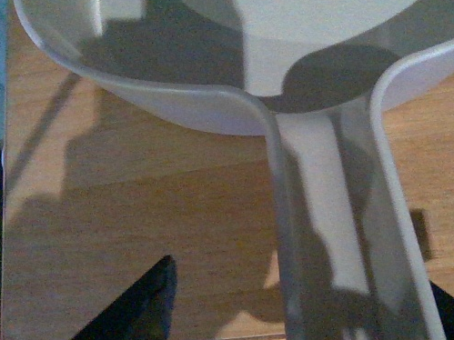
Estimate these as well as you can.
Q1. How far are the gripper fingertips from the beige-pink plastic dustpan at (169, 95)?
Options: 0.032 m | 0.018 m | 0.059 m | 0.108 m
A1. 0.059 m

